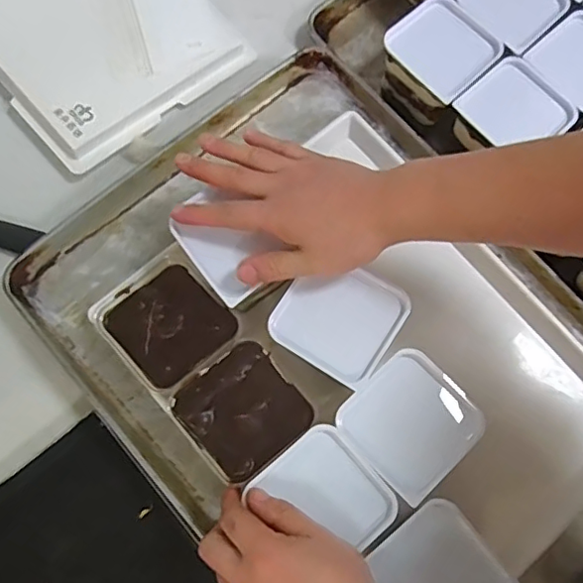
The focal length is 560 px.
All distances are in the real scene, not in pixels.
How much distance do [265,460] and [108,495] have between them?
0.186 metres

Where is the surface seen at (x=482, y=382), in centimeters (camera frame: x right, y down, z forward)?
(18.1, 8.7, 51.8)

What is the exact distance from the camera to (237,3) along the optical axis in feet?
2.204

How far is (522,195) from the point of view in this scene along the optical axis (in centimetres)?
35.8

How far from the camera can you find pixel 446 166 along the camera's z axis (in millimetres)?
398

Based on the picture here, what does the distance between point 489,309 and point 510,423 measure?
0.112 meters

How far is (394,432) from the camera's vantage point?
1.412 feet

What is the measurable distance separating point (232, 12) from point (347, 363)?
0.440 meters

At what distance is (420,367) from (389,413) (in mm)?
46

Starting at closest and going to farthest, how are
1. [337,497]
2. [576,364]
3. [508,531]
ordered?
[337,497], [508,531], [576,364]

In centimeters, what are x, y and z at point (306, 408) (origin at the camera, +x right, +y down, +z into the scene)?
(1.3, 9.3, 43.9)

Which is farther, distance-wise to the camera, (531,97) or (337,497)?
(531,97)

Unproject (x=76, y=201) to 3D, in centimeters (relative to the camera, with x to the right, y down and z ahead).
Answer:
(-21.7, -8.8, 60.1)

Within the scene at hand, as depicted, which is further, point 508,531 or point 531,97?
point 531,97

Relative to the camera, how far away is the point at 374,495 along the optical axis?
0.416 meters

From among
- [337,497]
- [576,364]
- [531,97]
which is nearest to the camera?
[337,497]

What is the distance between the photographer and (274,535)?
38.0 cm

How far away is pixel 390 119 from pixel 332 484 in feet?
1.218

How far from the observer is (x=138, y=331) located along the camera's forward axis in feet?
1.531

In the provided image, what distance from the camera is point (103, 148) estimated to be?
0.604 metres

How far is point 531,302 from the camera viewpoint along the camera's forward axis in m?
0.533

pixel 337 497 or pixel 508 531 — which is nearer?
pixel 337 497

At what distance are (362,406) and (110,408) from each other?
0.235 m
